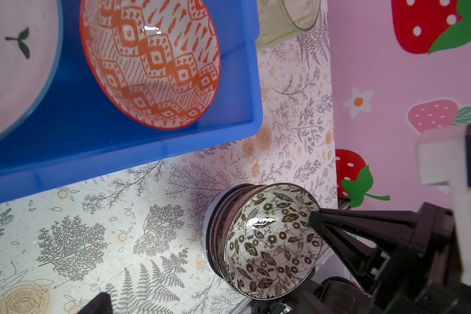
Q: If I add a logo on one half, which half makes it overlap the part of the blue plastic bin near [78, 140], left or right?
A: left
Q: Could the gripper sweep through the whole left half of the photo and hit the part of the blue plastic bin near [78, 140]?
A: yes
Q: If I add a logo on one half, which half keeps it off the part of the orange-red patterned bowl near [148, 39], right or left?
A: right
